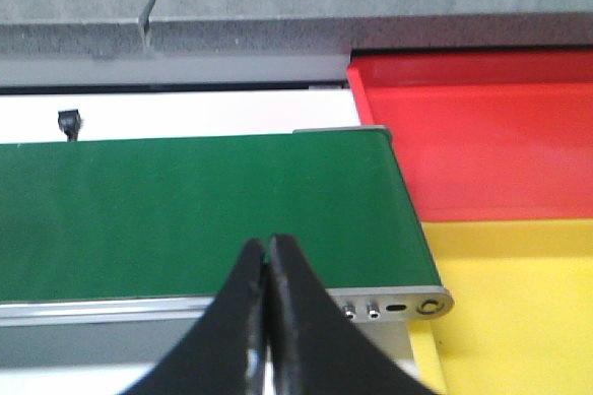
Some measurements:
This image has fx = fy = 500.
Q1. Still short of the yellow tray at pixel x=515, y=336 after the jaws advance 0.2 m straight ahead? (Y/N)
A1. N

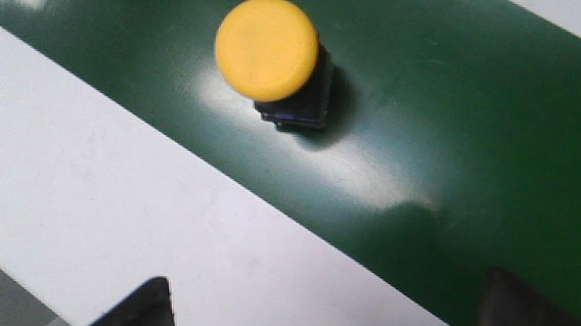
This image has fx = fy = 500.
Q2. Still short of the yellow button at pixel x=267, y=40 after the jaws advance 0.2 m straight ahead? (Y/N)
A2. N

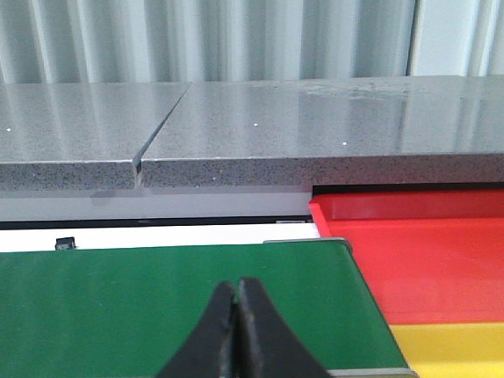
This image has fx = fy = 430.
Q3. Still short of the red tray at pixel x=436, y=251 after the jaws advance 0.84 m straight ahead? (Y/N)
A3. N

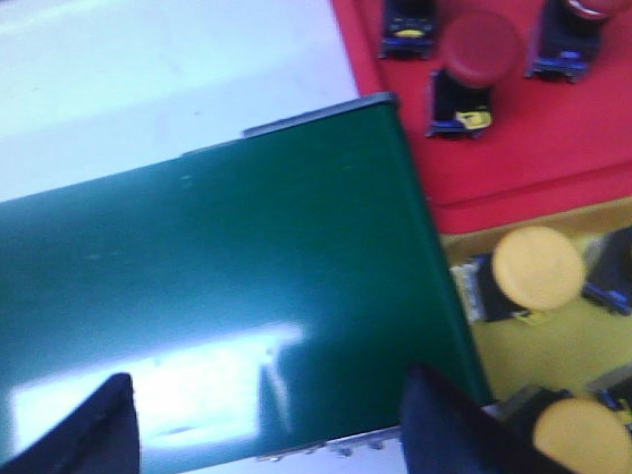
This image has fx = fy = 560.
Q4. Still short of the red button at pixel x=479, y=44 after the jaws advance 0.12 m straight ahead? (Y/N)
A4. Y

